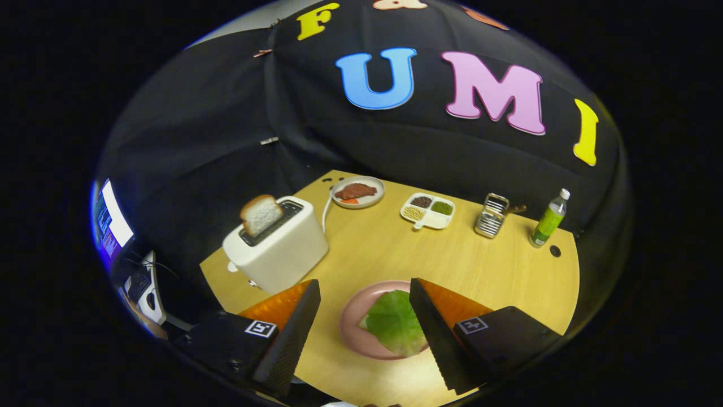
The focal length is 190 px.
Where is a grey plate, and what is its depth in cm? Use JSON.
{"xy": [378, 187], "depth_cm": 70.0}
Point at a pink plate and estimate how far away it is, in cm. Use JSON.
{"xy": [351, 316], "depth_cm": 30.8}
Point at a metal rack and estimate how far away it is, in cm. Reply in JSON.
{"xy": [492, 216], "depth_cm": 44.1}
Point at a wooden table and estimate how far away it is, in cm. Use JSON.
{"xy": [508, 271], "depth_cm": 34.5}
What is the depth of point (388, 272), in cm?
41.1
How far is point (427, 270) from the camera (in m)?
0.40
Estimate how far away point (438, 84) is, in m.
0.45
